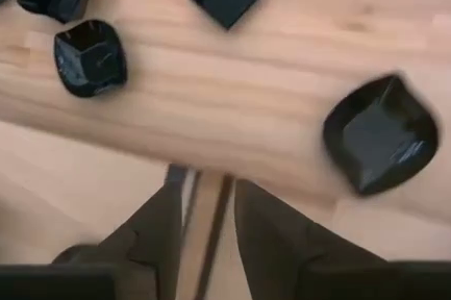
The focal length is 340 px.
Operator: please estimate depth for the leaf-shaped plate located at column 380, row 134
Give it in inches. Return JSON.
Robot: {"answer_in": 11.6}
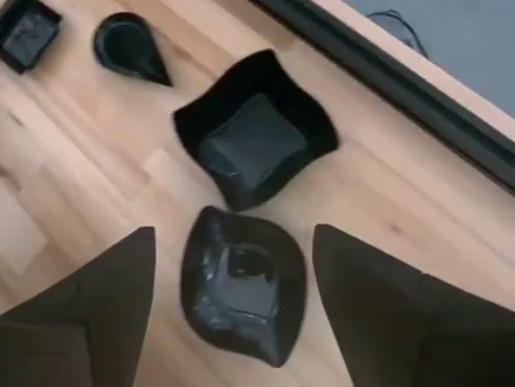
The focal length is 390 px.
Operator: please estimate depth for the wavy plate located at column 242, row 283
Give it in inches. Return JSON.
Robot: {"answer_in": 10.3}
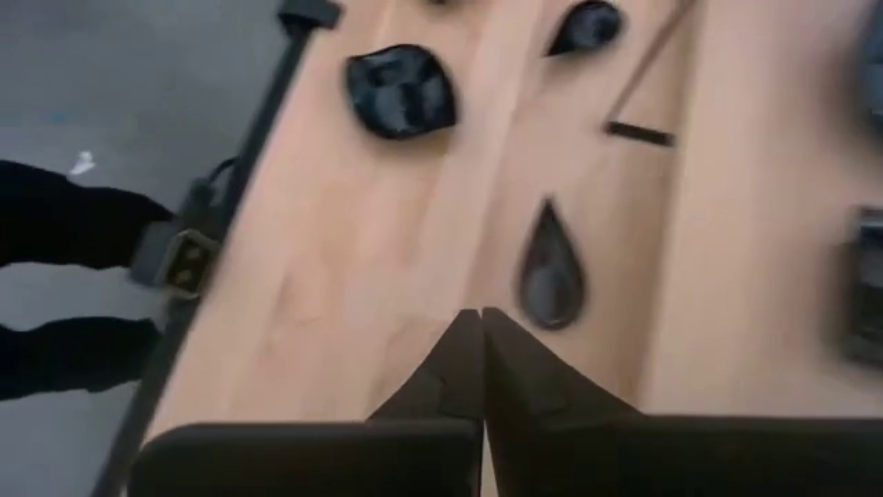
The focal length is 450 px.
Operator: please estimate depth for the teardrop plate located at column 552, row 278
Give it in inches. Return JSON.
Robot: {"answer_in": 12.9}
